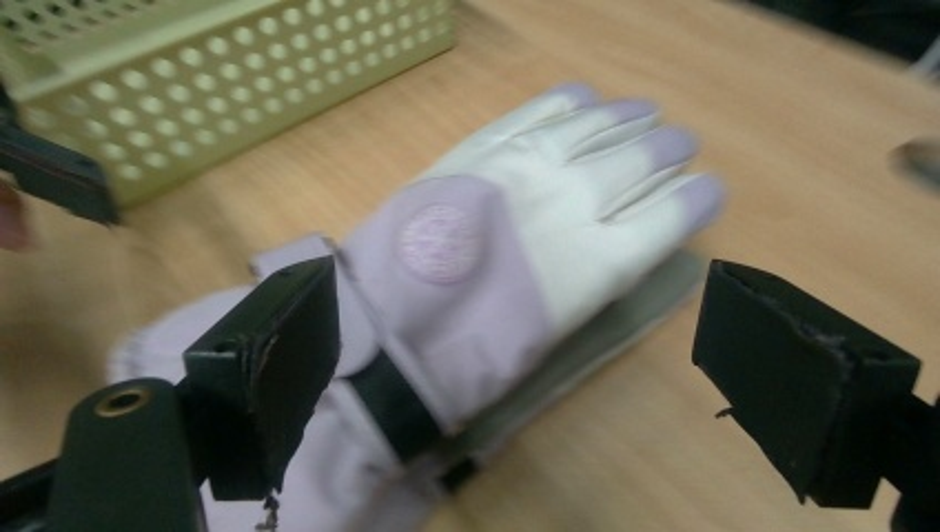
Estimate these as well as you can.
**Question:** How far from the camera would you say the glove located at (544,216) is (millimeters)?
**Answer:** The depth is 180 millimeters.

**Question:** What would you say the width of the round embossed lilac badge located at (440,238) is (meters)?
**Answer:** Best guess: 0.028 meters.

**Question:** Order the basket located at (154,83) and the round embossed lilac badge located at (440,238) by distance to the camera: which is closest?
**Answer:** It's the round embossed lilac badge.

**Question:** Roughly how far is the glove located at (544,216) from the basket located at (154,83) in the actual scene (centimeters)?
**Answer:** About 21.6 centimeters.

